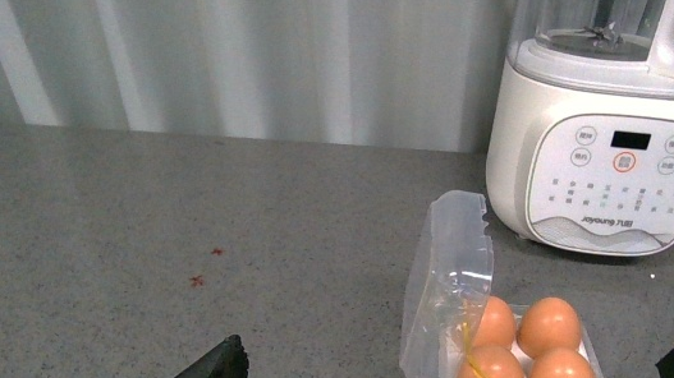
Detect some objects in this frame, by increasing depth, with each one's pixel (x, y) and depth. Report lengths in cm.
brown egg: [549, 323], 33.1 cm
brown egg: [498, 327], 33.1 cm

